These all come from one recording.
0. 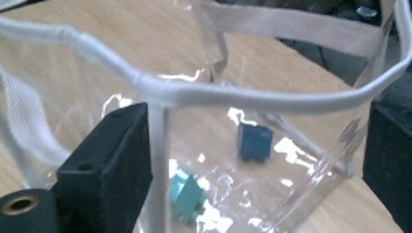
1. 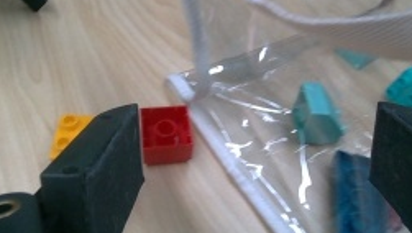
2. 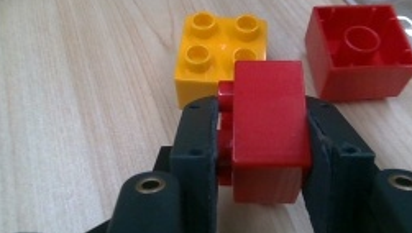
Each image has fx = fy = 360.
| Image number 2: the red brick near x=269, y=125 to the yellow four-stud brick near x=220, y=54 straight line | 2.2 inches. |
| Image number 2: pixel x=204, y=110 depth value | 3.3 inches. |
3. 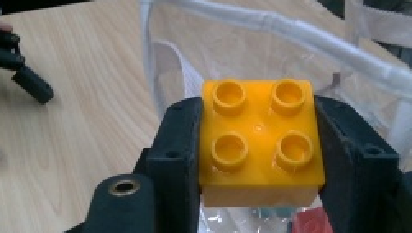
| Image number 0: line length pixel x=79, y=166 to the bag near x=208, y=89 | 3.0 inches. |
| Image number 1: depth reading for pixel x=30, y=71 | 10.8 inches. |
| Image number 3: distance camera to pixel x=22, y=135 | 13.8 inches. |
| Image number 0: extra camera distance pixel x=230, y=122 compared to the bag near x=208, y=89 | 10.6 inches. |
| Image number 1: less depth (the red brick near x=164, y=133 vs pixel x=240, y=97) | The red brick near x=164, y=133. |
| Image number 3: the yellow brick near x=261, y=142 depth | 3.7 inches. |
